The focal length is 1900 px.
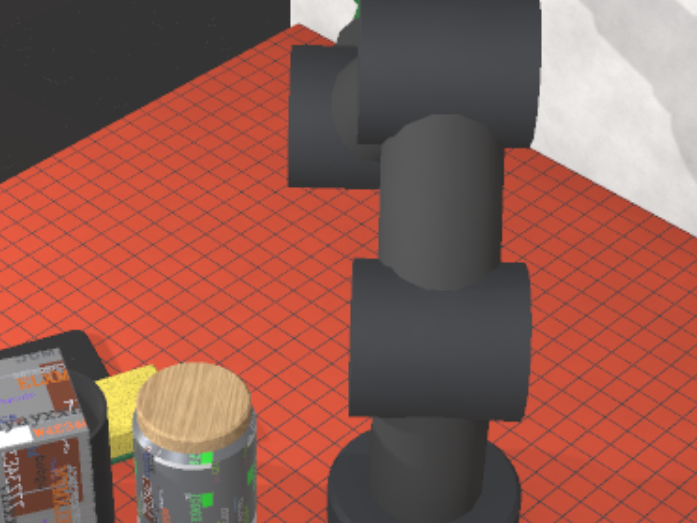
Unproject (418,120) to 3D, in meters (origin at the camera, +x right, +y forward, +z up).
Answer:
(0.045, 1.220, 0.089)

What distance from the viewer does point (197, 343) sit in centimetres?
150.2

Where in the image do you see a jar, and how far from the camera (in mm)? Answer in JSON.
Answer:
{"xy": [195, 463], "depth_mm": 1251}

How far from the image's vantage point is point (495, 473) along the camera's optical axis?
53.28 inches

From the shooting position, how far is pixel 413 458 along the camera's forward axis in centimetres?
127.5

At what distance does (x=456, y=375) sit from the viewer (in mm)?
1211

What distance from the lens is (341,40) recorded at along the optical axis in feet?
4.700

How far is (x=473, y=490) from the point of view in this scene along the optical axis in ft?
4.302

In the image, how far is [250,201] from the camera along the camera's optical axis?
1.647 metres

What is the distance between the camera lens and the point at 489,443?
137.7 cm

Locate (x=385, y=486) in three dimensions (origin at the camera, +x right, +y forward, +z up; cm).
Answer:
(2.5, 130.7, -15.5)
